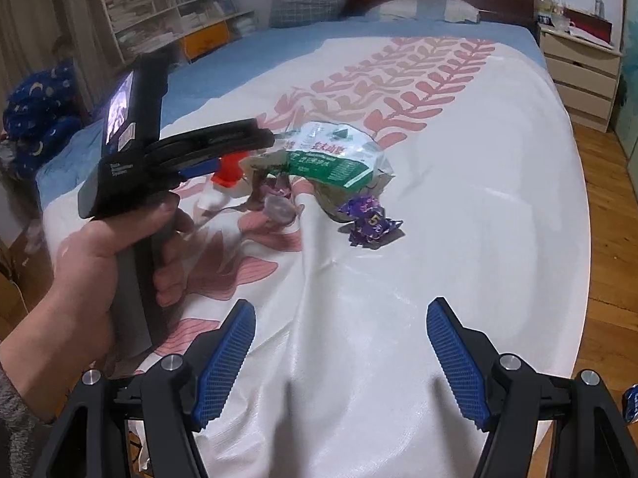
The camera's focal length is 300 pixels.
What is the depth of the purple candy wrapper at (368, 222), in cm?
24.2
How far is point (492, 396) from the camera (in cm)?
6.3
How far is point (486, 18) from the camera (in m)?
1.240
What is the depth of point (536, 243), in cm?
21.9
